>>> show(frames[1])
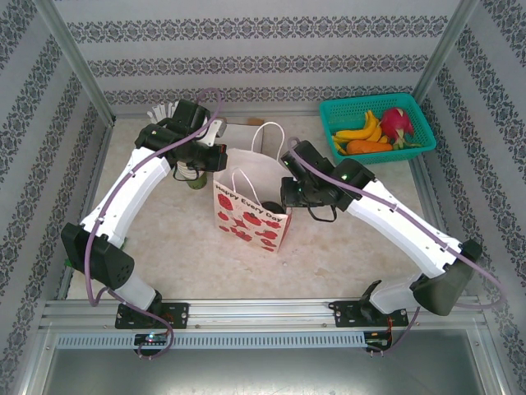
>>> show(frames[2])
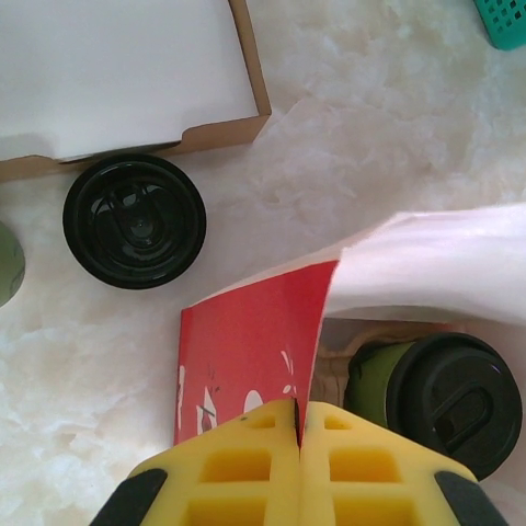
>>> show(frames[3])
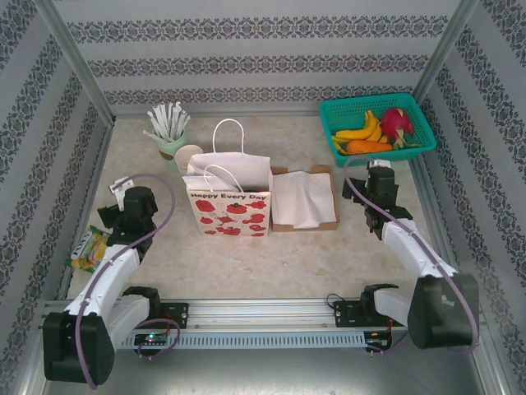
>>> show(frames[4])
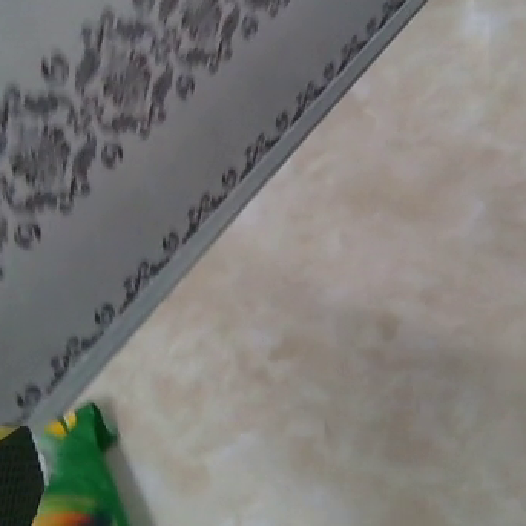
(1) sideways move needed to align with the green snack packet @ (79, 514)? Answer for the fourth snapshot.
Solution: Left: 0.094 meters
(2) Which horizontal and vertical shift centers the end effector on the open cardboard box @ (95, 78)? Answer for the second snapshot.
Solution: Left: 0.138 meters, up: 0.060 meters
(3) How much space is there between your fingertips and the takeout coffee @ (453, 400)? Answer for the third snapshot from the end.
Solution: 0.178 meters
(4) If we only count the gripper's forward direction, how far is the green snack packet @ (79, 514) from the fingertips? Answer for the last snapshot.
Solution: 0.085 meters
